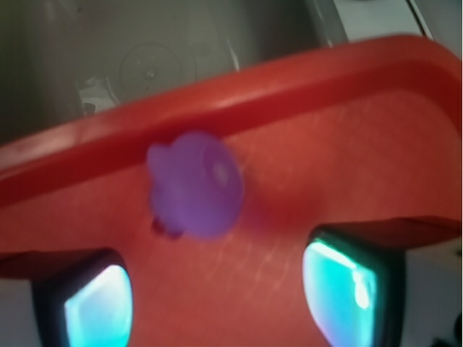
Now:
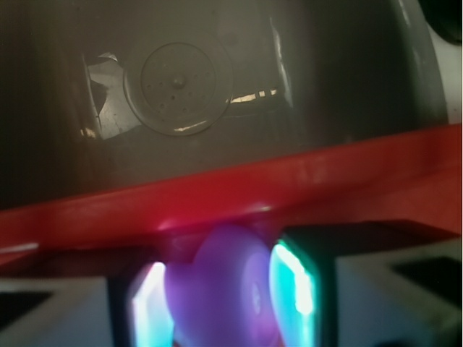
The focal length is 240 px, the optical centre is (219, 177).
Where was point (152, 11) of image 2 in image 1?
[124, 21]
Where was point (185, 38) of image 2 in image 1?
[153, 39]
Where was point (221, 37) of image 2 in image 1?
[182, 35]
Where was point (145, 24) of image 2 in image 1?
[120, 32]
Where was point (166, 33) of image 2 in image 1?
[137, 37]
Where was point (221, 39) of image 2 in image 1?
[183, 37]
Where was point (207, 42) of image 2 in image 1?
[172, 40]
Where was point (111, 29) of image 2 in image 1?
[92, 38]
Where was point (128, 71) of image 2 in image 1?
[108, 70]
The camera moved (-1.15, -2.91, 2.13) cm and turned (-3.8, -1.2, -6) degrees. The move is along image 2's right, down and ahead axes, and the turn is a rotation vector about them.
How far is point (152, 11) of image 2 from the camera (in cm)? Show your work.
Same point in image 1: (124, 21)
Lens distortion: too large to triangulate
Estimated depth: about 12.1 cm
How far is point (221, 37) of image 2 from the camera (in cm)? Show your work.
Same point in image 1: (182, 35)
Lens distortion: small
Without the rotation = (182, 35) rotated by (3.8, 1.2, 6) degrees = (202, 10)
Shift in y = 10 - 37 = -27 px
Pixels from centre = 10 - 177 = -167 px
Depth = (focal length * move down - pixels from centre * move ahead) / shift = (240 * (-2.91) - (-167) * 2.13) / (-27) = (-698.4 - (-355.71)) / (-27) = -342.69 / (-27) = 12.7 cm
